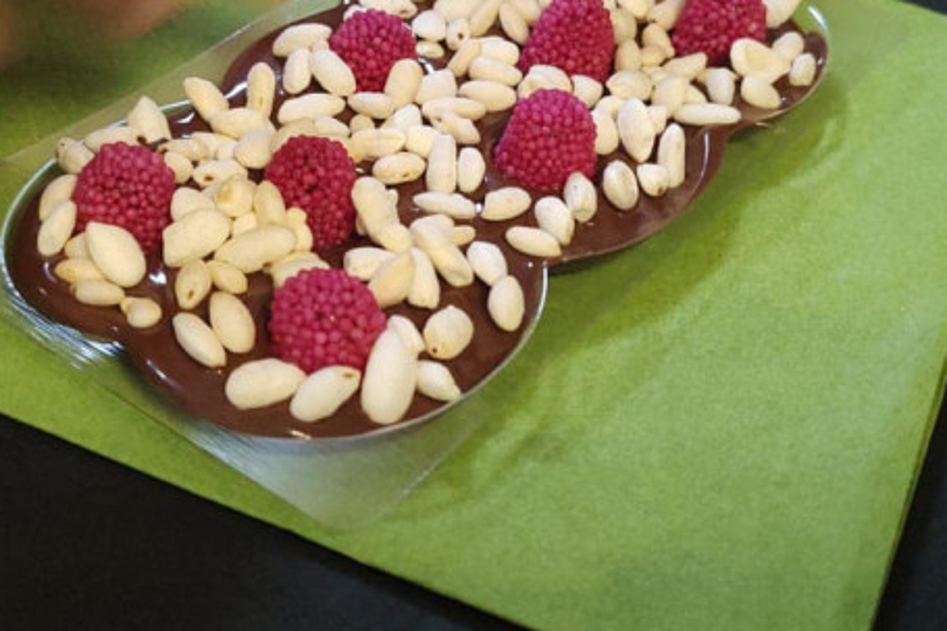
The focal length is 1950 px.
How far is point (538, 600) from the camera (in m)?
0.240
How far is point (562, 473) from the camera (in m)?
0.258
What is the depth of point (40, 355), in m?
0.269
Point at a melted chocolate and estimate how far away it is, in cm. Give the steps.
Position in the image: (465, 298)
Endpoints: (36, 311), (823, 73)
Apparent size = sqrt((823 - 36)^2 + (311 - 73)^2) = 822 px
Real size: about 11.5 cm
Depth = focal length * real size / apparent size = 1950 * 11.5 / 822 = 27.3 cm
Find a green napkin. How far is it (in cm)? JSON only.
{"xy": [623, 394], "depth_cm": 27.0}
